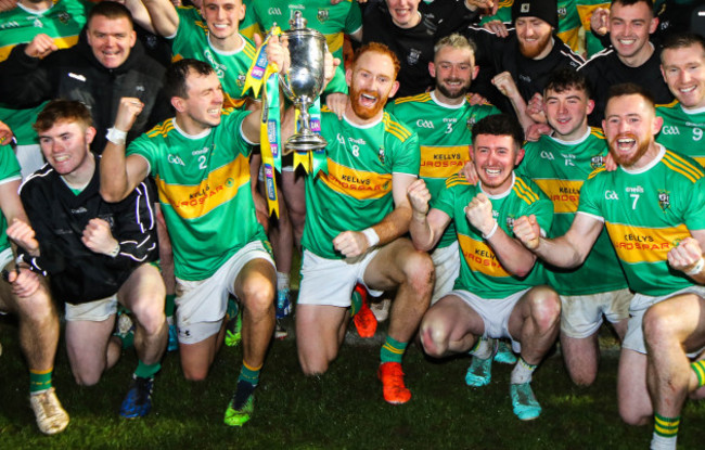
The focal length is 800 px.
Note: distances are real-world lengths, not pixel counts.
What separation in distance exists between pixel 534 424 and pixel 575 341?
0.85m

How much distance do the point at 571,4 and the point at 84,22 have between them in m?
4.26

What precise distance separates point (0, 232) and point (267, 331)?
210 cm

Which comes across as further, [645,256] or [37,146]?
[37,146]

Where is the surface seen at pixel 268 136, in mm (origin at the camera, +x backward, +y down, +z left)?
(-4875, -542, 512)

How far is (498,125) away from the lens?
17.7 feet

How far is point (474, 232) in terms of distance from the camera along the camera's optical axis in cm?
560

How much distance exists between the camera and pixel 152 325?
525 centimetres

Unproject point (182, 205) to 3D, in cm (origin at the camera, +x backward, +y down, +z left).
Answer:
(-559, -14, 119)

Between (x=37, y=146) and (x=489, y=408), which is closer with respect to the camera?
(x=489, y=408)

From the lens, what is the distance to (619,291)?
5.68 m

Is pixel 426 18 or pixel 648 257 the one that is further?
pixel 426 18

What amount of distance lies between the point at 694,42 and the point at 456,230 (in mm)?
2069

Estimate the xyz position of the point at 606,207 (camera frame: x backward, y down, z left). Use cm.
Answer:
(-512, -11, -163)

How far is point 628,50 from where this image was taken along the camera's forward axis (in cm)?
593

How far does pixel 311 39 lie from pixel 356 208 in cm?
154

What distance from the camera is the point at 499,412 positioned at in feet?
17.2

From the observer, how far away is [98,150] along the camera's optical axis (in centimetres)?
604

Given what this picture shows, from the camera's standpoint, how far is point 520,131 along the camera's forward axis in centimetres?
545

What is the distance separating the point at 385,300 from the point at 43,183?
9.47 feet

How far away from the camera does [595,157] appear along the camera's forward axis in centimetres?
557
